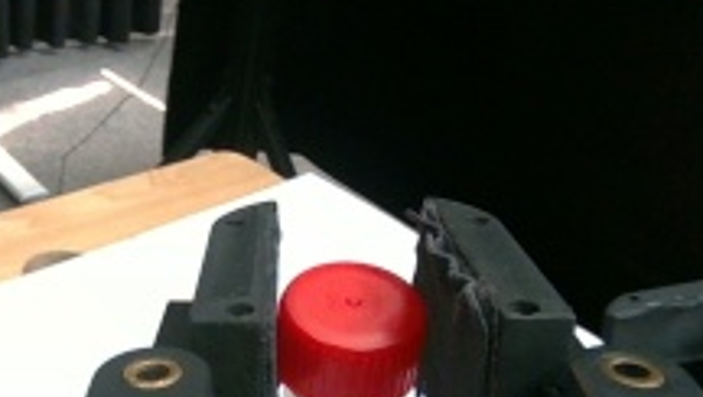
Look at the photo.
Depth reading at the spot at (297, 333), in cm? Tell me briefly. Somewhere near 9.2 cm.
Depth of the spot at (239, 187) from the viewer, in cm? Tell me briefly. 62.4 cm, roughly.
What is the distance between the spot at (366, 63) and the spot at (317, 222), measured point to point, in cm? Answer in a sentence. My estimate is 88.9 cm.
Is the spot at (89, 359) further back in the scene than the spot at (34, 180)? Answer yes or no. no
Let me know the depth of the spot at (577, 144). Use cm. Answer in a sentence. I'd say 118.3 cm.
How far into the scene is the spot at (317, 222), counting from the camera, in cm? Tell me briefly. Somewhere near 56.3 cm.
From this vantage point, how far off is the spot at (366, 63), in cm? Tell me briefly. About 140.4 cm.
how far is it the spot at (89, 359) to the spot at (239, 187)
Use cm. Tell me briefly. Roughly 27.2 cm in a straight line.
